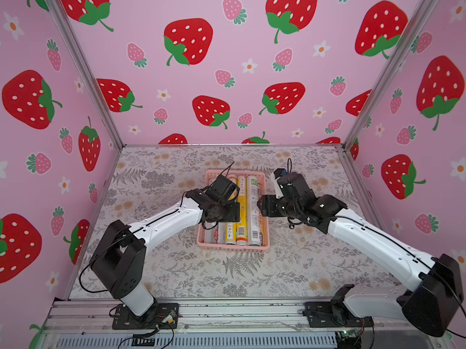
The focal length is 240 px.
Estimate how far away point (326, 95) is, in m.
1.064
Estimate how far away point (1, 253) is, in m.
0.598
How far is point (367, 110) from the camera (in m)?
1.082
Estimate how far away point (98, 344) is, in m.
0.710
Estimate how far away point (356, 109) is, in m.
1.109
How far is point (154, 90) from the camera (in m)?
1.034
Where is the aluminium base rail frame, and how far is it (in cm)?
(280, 323), 74.2 cm
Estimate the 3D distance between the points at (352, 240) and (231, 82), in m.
0.762
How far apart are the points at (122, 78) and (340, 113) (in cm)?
99.6
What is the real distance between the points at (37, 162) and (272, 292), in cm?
85.1
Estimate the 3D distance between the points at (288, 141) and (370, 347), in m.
0.880
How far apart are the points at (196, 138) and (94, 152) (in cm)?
47.7
